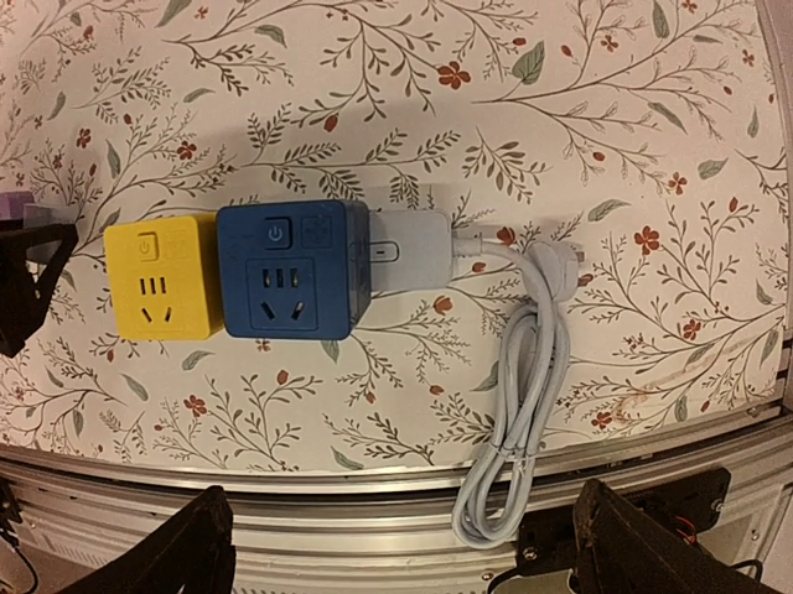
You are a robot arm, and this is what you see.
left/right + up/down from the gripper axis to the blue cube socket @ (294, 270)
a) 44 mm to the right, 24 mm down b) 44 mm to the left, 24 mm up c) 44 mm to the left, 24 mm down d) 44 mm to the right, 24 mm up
b
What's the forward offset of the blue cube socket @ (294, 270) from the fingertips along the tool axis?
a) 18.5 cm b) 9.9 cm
b
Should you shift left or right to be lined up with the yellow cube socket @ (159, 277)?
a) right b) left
b
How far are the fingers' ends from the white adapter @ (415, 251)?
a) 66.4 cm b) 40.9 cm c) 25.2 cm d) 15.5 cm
d
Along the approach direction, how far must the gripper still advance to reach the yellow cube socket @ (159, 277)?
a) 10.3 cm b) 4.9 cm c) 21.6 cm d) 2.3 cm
a
